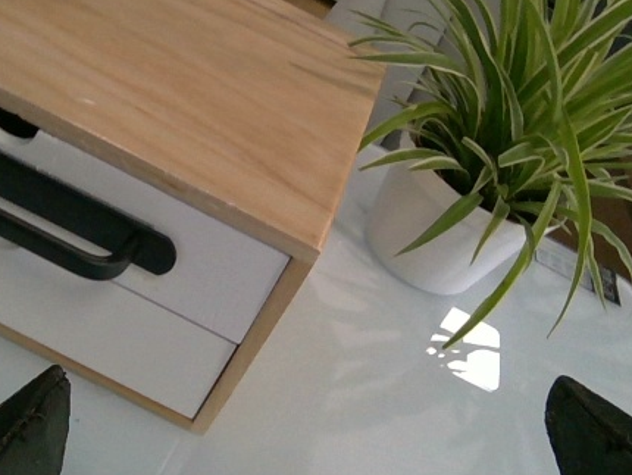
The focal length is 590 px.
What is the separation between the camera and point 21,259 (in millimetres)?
334

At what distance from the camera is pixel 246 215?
277 mm

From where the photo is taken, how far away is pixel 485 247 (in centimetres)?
55.2

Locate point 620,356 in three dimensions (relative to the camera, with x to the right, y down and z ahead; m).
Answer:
(0.363, 0.143, 0.727)

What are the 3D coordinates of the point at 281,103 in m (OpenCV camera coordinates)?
(-0.022, -0.081, 0.358)

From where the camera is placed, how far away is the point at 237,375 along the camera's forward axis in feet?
1.158

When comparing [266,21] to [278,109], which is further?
[266,21]

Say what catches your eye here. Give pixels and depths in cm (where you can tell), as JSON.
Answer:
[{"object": "white pot", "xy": [397, 213], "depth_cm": 59.4}, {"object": "spider plant", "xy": [541, 78]}]

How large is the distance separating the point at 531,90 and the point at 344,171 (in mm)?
262

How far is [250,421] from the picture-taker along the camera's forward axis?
44.4 centimetres

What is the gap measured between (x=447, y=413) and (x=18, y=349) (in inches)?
14.61

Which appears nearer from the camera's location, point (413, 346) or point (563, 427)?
point (563, 427)

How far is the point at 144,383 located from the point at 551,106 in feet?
1.239

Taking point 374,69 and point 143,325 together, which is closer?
point 143,325

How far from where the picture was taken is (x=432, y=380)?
56.2cm

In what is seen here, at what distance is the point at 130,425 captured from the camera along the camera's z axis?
396 mm

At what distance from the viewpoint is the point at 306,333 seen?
0.534 m

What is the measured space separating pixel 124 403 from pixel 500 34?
42.2cm
